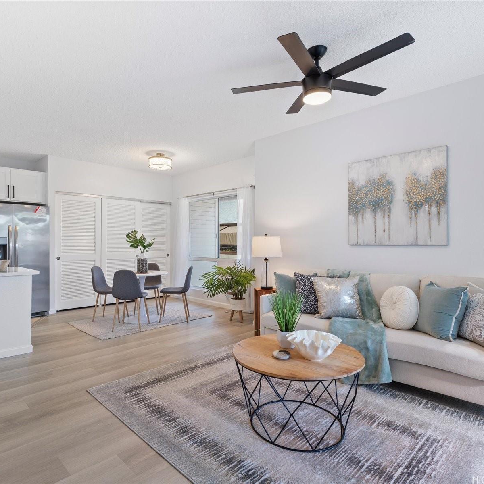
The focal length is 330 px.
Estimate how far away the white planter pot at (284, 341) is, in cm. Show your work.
Endpoints: (285, 331), (285, 349)
Actual size: about 11.9 cm
Size in the image = 349 - 331 = 18 px
Depth = focal length * actual size / size in the image = 330 * 11.9 / 18 = 218.2 cm
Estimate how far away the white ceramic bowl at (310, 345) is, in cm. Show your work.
Endpoints: (286, 335), (340, 342)
Actual size: about 32.1 cm
Size in the image = sqrt((340 - 286)^2 + (342 - 335)^2) = 54 px
Depth = focal length * actual size / size in the image = 330 * 32.1 / 54 = 196.2 cm
